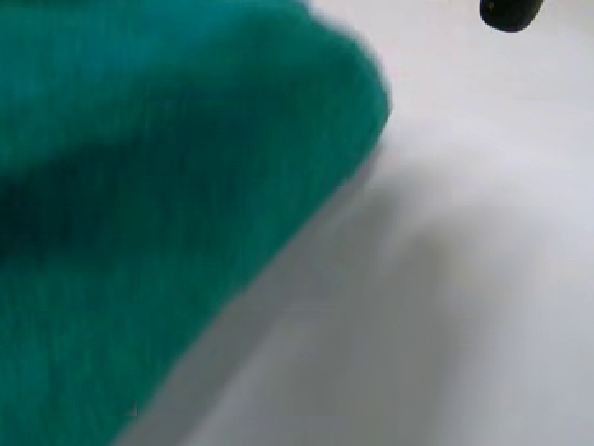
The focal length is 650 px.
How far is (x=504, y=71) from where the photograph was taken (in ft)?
1.159

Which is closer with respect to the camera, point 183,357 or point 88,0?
point 183,357

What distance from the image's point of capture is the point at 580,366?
0.189 metres

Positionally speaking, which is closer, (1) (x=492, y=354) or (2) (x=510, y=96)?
(1) (x=492, y=354)

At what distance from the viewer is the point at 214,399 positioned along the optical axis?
0.485 feet

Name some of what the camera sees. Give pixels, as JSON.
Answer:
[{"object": "towel", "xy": [94, 114]}]

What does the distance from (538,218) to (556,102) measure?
0.386 feet

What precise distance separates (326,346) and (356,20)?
245 millimetres

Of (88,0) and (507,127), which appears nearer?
(88,0)

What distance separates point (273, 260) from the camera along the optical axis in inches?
7.38

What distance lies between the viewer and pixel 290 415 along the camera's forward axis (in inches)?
5.89

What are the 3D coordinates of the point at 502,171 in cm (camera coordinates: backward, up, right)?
(-26.5, 2.1, 8.1)

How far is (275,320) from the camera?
0.171 meters

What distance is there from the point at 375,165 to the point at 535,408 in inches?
4.07

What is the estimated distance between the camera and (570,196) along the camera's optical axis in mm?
262

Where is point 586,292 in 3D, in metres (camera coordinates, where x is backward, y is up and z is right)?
(-0.216, -0.022, 0.091)

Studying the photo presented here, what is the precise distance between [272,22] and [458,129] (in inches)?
3.95

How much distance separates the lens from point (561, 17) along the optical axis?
1.556 feet
